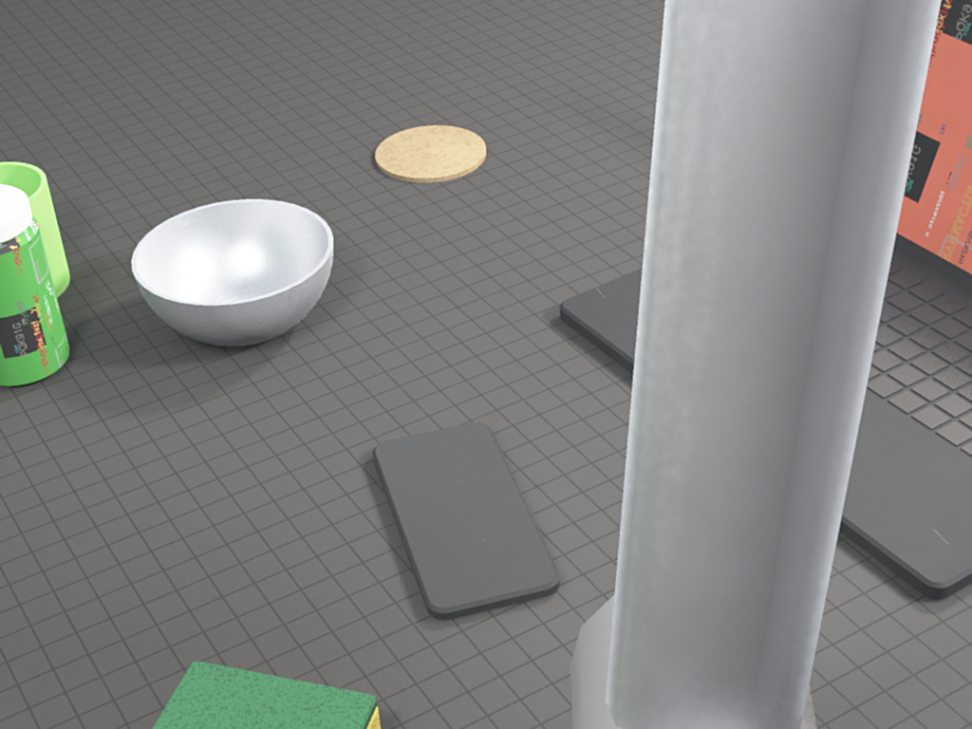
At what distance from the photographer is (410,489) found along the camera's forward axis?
2.950 feet

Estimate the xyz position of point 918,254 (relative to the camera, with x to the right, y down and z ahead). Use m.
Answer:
(0.291, -0.074, 1.060)

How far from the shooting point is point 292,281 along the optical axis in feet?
3.543

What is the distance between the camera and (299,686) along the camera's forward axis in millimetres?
749

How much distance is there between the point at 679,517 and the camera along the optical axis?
511mm

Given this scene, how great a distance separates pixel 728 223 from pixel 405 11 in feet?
3.547

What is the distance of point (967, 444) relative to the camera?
2.947 feet

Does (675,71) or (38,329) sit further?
(38,329)

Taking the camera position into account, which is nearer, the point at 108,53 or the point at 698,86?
the point at 698,86

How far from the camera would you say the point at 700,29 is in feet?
1.384

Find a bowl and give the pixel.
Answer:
[235, 270]

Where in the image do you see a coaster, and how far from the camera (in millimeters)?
(430, 154), 1235 millimeters

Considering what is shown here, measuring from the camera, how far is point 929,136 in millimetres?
1046

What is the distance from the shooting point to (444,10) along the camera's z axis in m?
1.472

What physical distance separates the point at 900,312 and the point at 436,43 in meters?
0.570

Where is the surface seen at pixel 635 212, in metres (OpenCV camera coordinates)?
(0.109, -0.111, 1.154)

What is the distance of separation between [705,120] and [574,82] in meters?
0.920

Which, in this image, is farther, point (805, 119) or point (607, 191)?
point (607, 191)

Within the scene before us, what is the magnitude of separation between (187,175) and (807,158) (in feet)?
2.876
